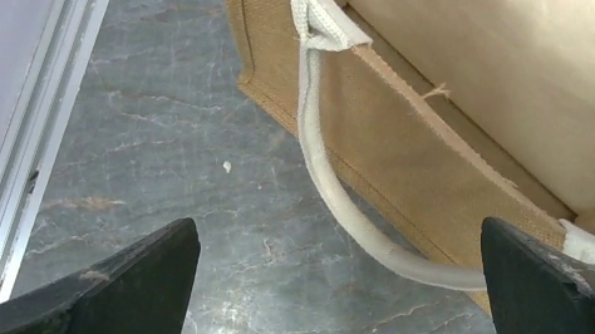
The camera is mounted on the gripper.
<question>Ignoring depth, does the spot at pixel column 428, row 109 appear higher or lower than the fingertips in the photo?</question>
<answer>The spot at pixel column 428, row 109 is higher in the photo.</answer>
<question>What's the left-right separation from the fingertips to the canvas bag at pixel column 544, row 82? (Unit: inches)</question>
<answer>Around 5.6 in to the right.</answer>
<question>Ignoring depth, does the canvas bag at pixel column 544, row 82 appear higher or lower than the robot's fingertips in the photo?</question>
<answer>In the photo, the canvas bag at pixel column 544, row 82 appears higher than the robot's fingertips.</answer>
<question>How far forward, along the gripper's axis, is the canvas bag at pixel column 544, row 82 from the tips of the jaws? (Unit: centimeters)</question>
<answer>17.8 cm.</answer>
